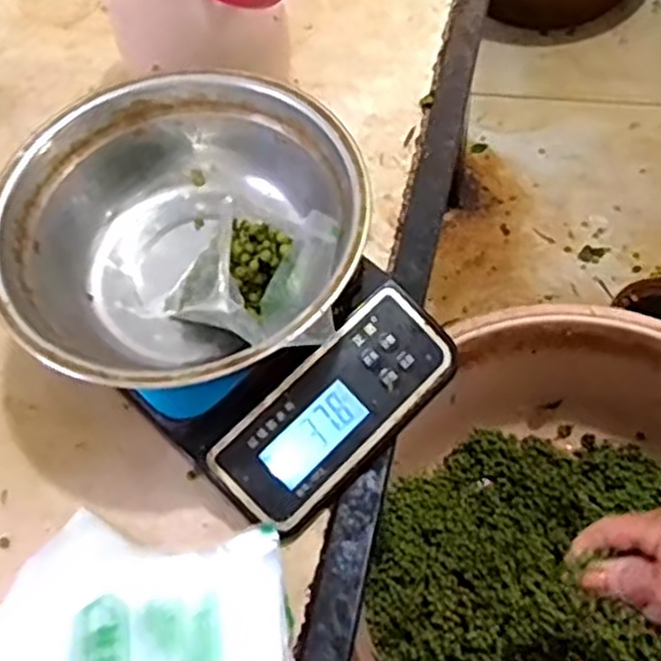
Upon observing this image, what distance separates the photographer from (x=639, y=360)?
2.031ft

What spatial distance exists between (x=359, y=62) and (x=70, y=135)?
0.237 m

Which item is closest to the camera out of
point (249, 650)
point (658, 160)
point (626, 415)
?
point (249, 650)

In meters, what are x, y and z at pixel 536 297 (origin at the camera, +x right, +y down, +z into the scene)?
(0.263, -0.042, 0.993)

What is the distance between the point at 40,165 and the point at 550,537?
18.78 inches

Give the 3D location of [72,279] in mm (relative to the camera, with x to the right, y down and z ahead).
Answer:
(-139, -27, 438)

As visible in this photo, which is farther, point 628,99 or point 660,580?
point 628,99

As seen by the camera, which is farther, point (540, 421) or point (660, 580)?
point (540, 421)

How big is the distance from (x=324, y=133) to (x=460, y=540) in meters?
0.380

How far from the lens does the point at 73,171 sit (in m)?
0.444

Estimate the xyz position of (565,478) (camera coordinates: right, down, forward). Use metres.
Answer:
(0.202, 0.127, 0.663)

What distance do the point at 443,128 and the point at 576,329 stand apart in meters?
0.191

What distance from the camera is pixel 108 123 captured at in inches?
17.71

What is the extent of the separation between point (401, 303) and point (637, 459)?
34.1 cm

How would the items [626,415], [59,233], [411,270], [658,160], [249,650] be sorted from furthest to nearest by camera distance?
[658,160] → [626,415] → [411,270] → [59,233] → [249,650]

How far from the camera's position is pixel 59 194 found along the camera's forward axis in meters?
0.442

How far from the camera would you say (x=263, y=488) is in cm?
41.8

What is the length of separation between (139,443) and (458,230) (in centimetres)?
68.8

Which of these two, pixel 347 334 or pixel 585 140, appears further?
pixel 585 140

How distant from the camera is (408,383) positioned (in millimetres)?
445

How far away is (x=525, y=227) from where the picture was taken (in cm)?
104.4

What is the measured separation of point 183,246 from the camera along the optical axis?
0.465m

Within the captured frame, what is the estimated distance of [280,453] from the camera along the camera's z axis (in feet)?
1.408
